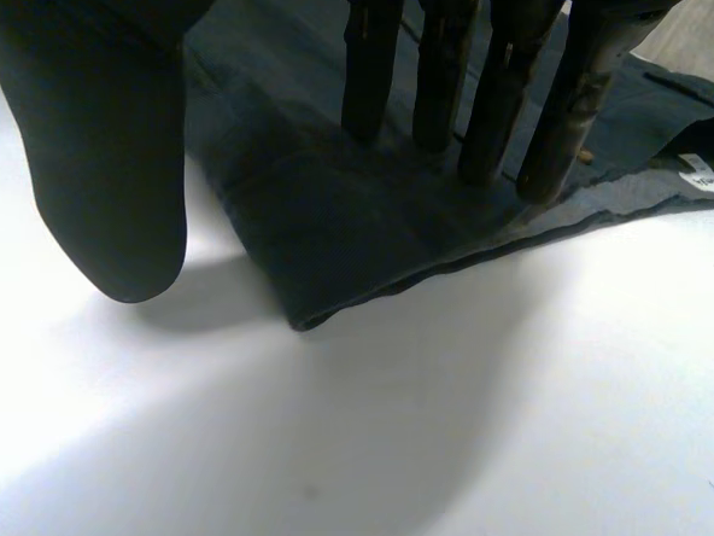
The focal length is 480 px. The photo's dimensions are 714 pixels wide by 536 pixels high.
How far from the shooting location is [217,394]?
0.613ft

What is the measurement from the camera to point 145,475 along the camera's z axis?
0.17m

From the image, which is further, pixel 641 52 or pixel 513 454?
pixel 641 52

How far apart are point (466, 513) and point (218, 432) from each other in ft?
0.32

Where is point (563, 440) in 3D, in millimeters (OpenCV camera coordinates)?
(86, 72, 197)

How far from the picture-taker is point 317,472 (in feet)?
0.57

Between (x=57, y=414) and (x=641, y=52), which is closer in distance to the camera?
(x=57, y=414)

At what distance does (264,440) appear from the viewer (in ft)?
0.59

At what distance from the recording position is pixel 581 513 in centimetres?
18.3

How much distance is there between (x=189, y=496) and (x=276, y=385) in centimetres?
4.9

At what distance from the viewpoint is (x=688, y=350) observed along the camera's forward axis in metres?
0.23

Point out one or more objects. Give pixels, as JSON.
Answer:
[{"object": "folded cloth", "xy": [345, 203]}]

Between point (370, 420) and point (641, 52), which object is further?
point (641, 52)

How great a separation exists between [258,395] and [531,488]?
113 mm

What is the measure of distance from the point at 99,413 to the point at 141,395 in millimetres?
15

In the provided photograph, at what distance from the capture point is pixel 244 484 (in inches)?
6.66

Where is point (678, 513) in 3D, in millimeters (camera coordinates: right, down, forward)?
(128, 98, 188)

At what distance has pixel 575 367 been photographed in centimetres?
21.8
